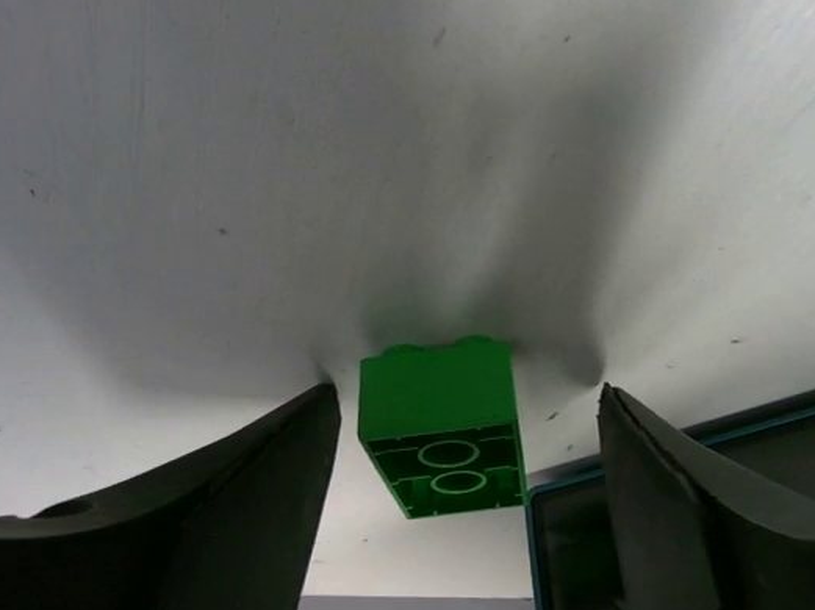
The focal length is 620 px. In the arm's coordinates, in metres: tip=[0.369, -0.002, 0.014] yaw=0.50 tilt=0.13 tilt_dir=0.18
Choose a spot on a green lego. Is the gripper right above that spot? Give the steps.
Green lego: at (438, 432)
Where the gripper would land: (467, 396)
Offset right in the picture ≈ -0.006 m
Offset up in the picture ≈ 0.023 m, ignoring height (the point only appears below the landing spot because of the viewpoint)
Picture right, in the arm's axes = (cos(yaw), sin(yaw)) = (cos(0.50), sin(0.50)) = (0.878, 0.479)
Picture up, in the arm's axes = (-sin(yaw), cos(yaw)) = (-0.479, 0.878)
Move = offset right * picture right + offset up * picture up = -0.006 * (0.878, 0.479) + 0.023 * (-0.479, 0.878) = (-0.016, 0.017) m
Target = tip + move = (0.369, -0.002) + (-0.016, 0.017) = (0.353, 0.015) m
Distance to move = sqrt((-0.016)^2 + 0.017^2) = 0.023 m
Lined up (within 0.02 m)? 0.023 >= 0.02, so no
